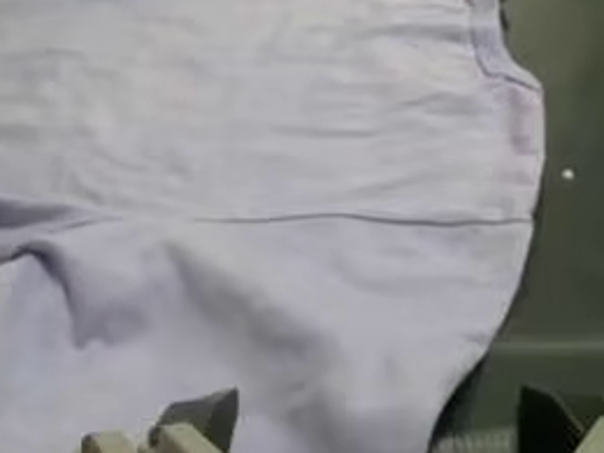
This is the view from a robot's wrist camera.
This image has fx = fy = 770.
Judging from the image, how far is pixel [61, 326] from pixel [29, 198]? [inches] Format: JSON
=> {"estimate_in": 3.1}
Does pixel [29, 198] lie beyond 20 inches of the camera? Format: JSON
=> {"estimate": false}
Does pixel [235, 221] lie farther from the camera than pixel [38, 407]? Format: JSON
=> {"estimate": true}
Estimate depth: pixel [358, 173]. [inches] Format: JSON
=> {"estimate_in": 13.4}
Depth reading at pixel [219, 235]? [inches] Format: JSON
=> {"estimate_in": 11.8}
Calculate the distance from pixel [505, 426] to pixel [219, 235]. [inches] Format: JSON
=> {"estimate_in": 5.2}
